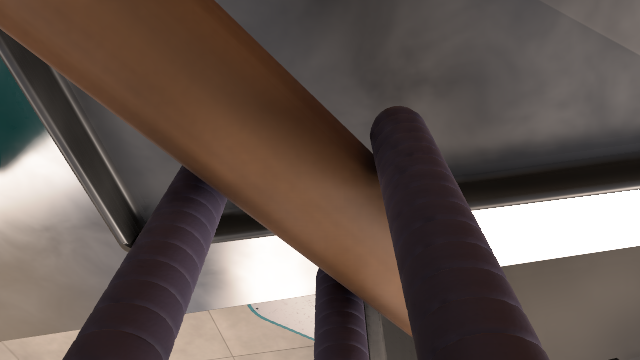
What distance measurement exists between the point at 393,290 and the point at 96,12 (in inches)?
3.94

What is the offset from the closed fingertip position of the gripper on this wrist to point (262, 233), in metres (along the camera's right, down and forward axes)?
(-0.036, 0.032, 0.123)

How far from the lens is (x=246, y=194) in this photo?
10.1 centimetres

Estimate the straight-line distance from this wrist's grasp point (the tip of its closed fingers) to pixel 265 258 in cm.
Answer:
28.9

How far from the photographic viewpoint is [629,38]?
205mm

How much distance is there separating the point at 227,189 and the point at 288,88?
0.098 feet

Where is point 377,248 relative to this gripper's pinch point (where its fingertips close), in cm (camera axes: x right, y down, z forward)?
(1.8, 1.6, -3.1)

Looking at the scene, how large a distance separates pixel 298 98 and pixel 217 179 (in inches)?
1.13

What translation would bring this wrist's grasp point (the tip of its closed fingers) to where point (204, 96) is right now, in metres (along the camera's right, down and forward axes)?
(-0.023, -0.021, -0.053)

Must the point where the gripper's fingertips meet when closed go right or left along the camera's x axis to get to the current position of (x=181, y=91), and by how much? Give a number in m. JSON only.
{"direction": "left", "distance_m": 0.028}

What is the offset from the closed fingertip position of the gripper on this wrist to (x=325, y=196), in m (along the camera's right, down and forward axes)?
(0.003, 0.001, -0.039)

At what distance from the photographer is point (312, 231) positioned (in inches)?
4.17

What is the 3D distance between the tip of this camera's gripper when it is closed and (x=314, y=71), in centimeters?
10.8

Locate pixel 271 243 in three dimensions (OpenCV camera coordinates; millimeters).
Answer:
(-49, 64, 403)

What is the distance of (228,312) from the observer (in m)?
1.71

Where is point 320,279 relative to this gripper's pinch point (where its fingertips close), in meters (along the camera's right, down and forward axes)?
(0.002, 0.033, 0.003)

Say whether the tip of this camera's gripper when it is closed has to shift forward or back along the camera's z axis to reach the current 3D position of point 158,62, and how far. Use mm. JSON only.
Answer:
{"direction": "back", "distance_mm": 57}

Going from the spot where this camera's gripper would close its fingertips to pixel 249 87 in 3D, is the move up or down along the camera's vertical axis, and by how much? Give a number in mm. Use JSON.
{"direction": "up", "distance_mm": 24}

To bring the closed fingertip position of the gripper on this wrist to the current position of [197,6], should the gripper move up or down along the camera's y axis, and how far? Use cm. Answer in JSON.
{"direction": "up", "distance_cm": 4.1}

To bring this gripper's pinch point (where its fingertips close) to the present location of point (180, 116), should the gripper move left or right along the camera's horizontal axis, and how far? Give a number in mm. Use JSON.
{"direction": "left", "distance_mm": 29}
